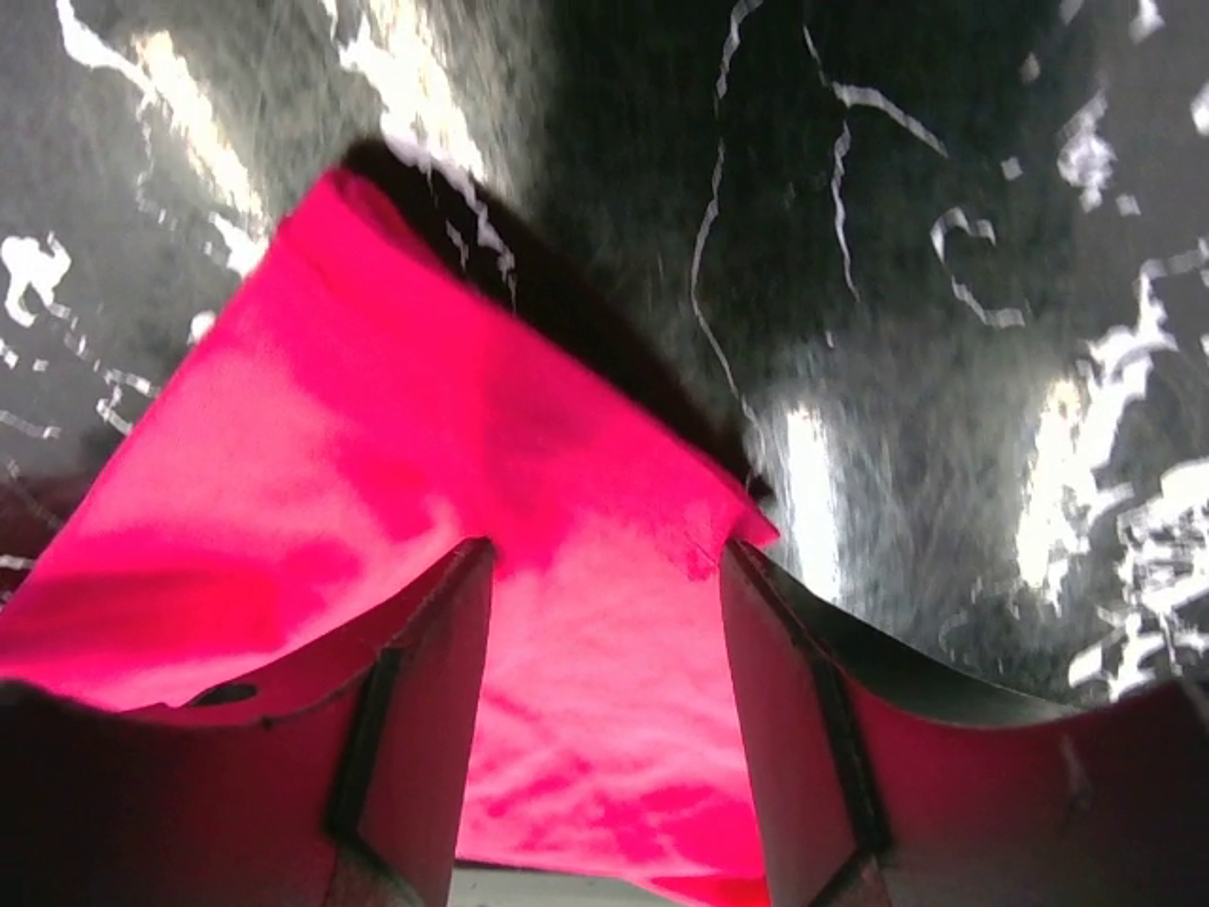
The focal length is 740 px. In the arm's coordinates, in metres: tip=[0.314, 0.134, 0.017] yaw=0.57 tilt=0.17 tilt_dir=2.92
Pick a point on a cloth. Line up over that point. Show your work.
Cloth: at (367, 416)
Where the gripper would land: (607, 531)
Gap right in the picture ≈ -0.045 m
Gap up in the picture ≈ 0.029 m
Picture right, in the arm's axes = (cos(yaw), sin(yaw)) = (cos(0.57), sin(0.57)) = (0.842, 0.540)
Picture up, in the arm's axes = (-sin(yaw), cos(yaw)) = (-0.540, 0.842)
Move = gap right × picture right + gap up × picture up = -0.045 × (0.842, 0.540) + 0.029 × (-0.540, 0.842) = (-0.054, 0.000) m
New position = tip + move = (0.314, 0.134) + (-0.054, 0.000) = (0.260, 0.134) m
Distance to move = √((-0.054)² + 0.000²) = 0.054 m
Lined up before moving (within 0.02 m)? 0.054 ≥ 0.02, so no
